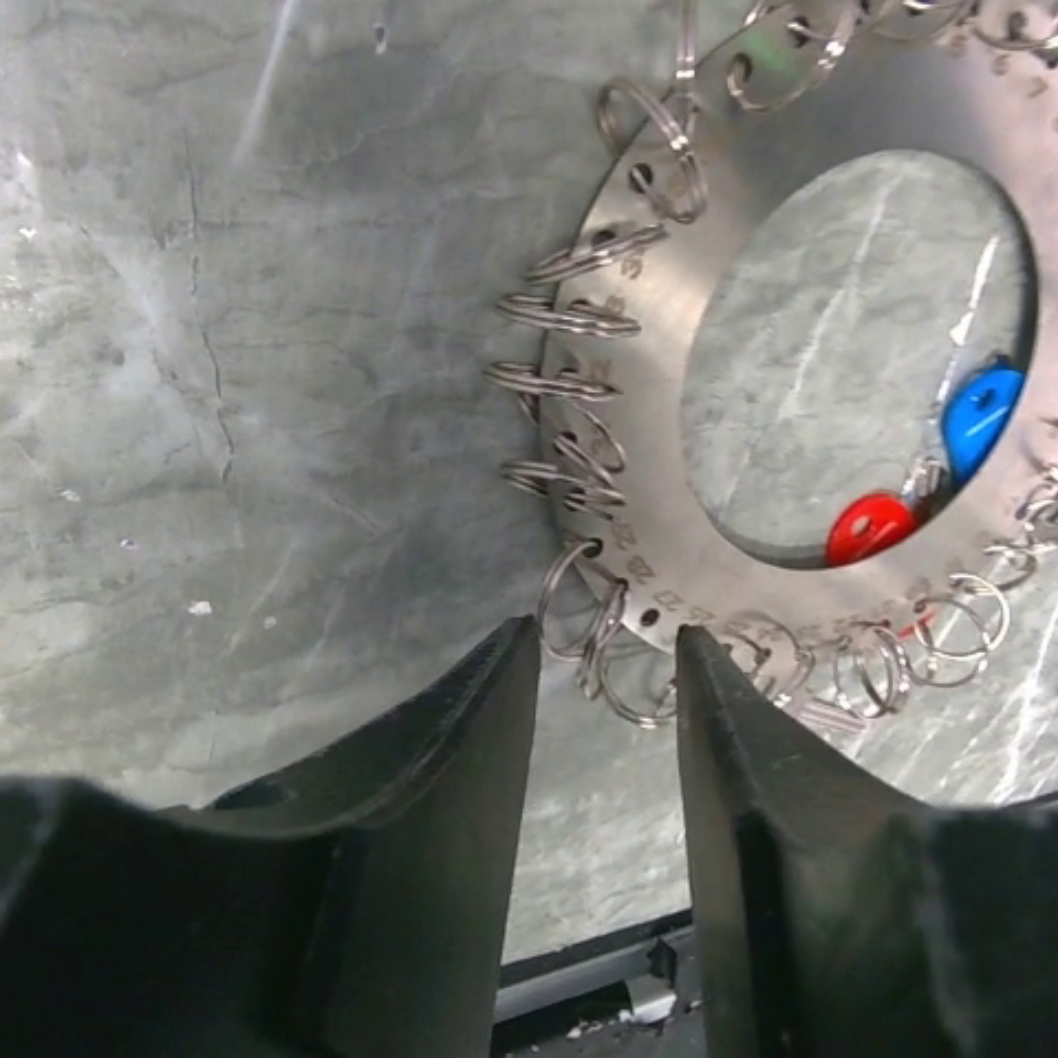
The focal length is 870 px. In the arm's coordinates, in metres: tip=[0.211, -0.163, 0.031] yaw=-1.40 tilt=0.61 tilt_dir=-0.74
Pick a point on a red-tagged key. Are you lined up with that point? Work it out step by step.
Red-tagged key: at (878, 519)
Where the gripper would land if lowered straight down: (552, 575)
Offset right in the image ≈ 0.079 m
Offset up in the image ≈ -0.006 m (measured parallel to the ground, though from here the point appears above the landing spot)
Image right, in the arm's axes = (cos(yaw), sin(yaw)) = (cos(-1.40), sin(-1.40)) = (0.170, -0.985)
Image up, in the arm's axes = (-sin(yaw), cos(yaw)) = (0.985, 0.170)
Move = offset right * image right + offset up * image up = 0.079 * (0.170, -0.985) + (-0.006) * (0.985, 0.170) = (0.008, -0.079) m
Target = tip + move = (0.211, -0.163) + (0.008, -0.079) = (0.219, -0.242) m
Distance to move = sqrt(0.008^2 + (-0.079)^2) = 0.079 m
Lined up (within 0.02 m)? 0.079 >= 0.02, so no
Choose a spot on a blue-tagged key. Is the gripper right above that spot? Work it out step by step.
Blue-tagged key: at (977, 413)
Where the gripper would land if lowered straight down: (552, 575)
Offset right in the image ≈ 0.102 m
Offset up in the image ≈ 0.018 m
Image right, in the arm's axes = (cos(yaw), sin(yaw)) = (cos(-1.40), sin(-1.40)) = (0.170, -0.985)
Image up, in the arm's axes = (-sin(yaw), cos(yaw)) = (0.985, 0.170)
Move = offset right * image right + offset up * image up = 0.102 * (0.170, -0.985) + 0.018 * (0.985, 0.170) = (0.035, -0.097) m
Target = tip + move = (0.211, -0.163) + (0.035, -0.097) = (0.246, -0.260) m
Distance to move = sqrt(0.035^2 + (-0.097)^2) = 0.103 m
Lined up (within 0.02 m)? 0.103 >= 0.02, so no
